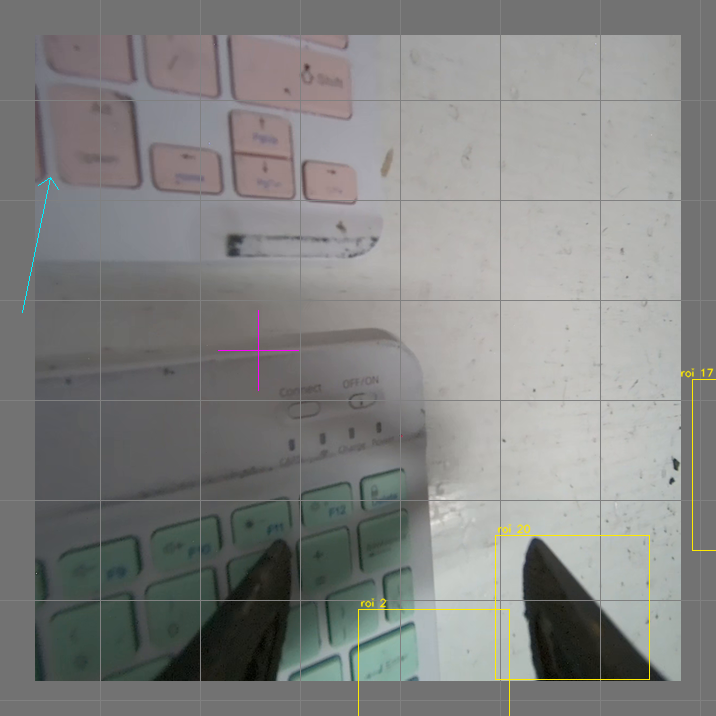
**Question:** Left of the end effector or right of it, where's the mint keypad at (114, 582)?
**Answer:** left

